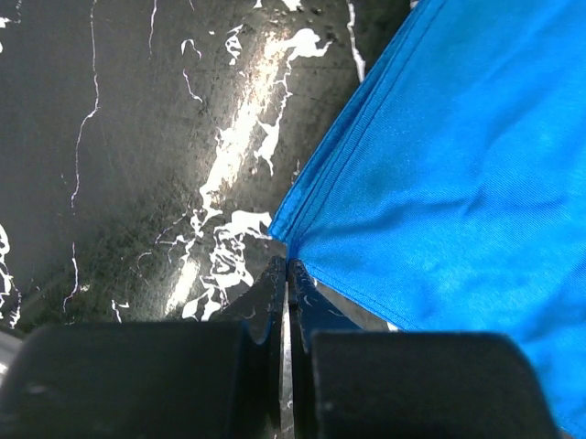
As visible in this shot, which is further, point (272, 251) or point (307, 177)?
point (272, 251)

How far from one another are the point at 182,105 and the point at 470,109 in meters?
0.110

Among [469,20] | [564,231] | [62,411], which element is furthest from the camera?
[564,231]

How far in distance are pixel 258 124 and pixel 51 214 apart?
12.1cm

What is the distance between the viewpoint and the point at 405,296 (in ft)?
0.542

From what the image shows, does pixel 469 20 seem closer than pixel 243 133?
Yes

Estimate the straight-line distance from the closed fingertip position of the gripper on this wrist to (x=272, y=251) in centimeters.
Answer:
2.4

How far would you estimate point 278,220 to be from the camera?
15.8 cm

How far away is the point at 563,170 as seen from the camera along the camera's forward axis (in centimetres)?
13.1

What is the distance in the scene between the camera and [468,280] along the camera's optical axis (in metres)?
0.157

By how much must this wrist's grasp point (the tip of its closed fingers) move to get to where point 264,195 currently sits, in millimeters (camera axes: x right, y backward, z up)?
(-11, -9, 31)

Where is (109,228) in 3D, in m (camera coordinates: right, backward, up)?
(-0.094, -0.179, -0.003)

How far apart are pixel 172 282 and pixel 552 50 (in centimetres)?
18.8

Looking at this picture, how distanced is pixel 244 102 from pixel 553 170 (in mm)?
120

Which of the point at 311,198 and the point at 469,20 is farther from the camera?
the point at 311,198

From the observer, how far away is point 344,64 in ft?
0.423

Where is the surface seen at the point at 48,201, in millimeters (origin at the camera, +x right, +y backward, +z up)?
(-124, -178, 11)

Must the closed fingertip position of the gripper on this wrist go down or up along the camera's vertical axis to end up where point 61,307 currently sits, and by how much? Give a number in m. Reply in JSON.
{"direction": "down", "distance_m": 0.032}

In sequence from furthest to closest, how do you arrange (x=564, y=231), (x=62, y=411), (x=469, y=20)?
(x=564, y=231) > (x=469, y=20) > (x=62, y=411)

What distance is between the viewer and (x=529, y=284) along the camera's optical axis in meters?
0.153

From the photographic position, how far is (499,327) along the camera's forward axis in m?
0.164

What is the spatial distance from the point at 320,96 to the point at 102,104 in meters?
0.093

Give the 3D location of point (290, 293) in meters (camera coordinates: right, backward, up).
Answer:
(-0.001, -0.106, -0.021)

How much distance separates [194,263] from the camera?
0.181 meters

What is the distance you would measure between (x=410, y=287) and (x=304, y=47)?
0.111 metres

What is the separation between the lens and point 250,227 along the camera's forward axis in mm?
166

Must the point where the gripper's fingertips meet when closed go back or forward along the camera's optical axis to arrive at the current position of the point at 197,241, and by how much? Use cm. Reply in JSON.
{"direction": "forward", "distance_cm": 2.5}
